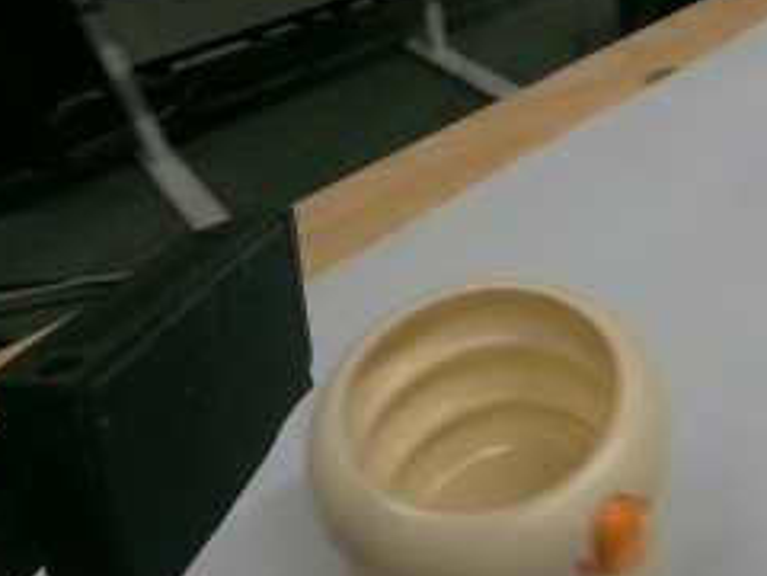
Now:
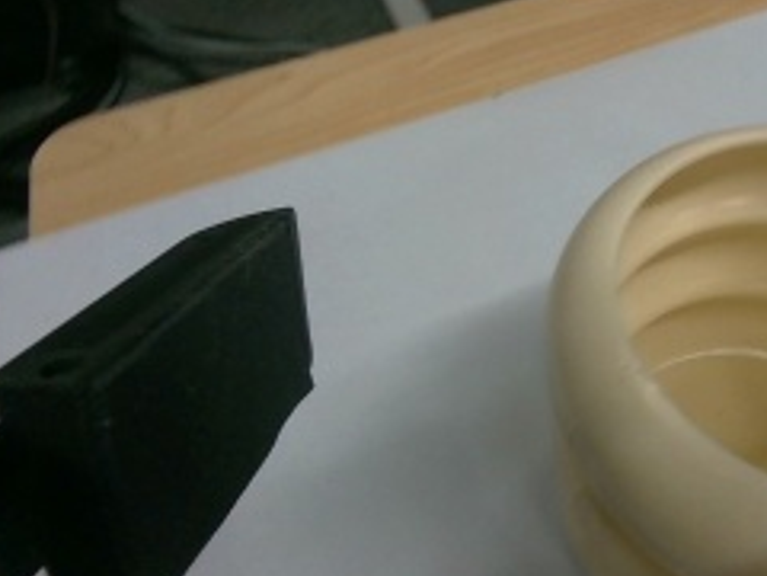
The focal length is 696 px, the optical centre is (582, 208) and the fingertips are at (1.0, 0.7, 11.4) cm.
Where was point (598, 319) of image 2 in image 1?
[340, 476]
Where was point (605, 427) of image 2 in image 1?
[364, 537]
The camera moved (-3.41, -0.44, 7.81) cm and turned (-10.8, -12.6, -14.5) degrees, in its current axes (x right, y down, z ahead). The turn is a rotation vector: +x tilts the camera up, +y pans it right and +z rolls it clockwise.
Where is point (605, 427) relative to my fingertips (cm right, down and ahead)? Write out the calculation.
In image 1: (364, 537)
Lens distortion: small
Without the rotation = (364, 537) rotated by (10.8, 12.6, 14.5) degrees = (479, 338)
Disparity in x = 479 - 605 = -126 px
Pixels from centre = 479 - 582 = -103 px
Depth = (focal length × move right - pixels from centre × move ahead) / disparity = (696 × (-3.41) - (-103) × 7.81) / (-126) = (-2373.36 - (-804.43)) / (-126) = -1568.93 / (-126) = 12.5 cm
Right of the camera = (x - centre x) × depth / focal length = (605 - 582) × 12.5 / 696 = 0.4 cm
Down from the camera = (y - centre y) × depth / focal length = (427 - 208) × 12.5 / 696 = 3.9 cm
From the fingertips = (right, down, depth) - fingertips = (0.4, 3.9, 12.5) - (1.0, 0.7, 11.4) = (-0.6, 3.2, 1.1) cm
Between the fingers? no
